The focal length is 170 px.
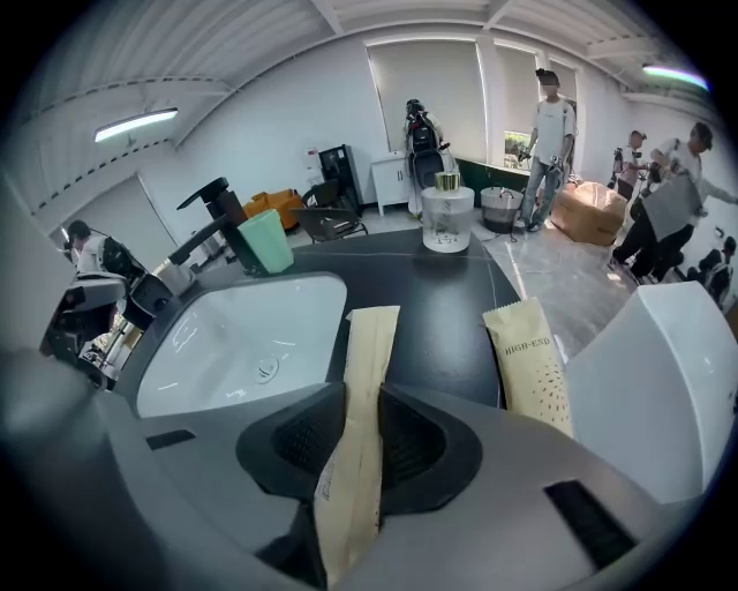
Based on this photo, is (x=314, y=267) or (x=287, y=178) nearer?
(x=314, y=267)

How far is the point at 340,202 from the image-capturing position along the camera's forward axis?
2.33 meters

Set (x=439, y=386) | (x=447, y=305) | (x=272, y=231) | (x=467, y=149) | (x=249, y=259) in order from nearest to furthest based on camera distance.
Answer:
(x=439, y=386), (x=447, y=305), (x=272, y=231), (x=249, y=259), (x=467, y=149)

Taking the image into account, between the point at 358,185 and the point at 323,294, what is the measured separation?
2.78 metres

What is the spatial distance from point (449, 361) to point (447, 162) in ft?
8.45

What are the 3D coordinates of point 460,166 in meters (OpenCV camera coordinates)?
(1.295, -1.790, 1.881)

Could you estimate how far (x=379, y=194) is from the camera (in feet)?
7.12

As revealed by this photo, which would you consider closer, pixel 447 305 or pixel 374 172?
pixel 447 305

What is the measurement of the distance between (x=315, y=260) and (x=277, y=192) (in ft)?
10.93

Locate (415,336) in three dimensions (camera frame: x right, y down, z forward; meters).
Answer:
(0.044, 0.034, 0.150)

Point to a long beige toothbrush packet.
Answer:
[367, 369]

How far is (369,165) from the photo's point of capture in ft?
7.49

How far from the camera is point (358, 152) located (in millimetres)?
2161

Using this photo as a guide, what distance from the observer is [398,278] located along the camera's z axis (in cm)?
20.7

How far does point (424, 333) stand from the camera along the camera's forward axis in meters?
0.15

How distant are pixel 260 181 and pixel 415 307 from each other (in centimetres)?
366.9

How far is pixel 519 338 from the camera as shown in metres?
0.10

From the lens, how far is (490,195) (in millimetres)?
1358
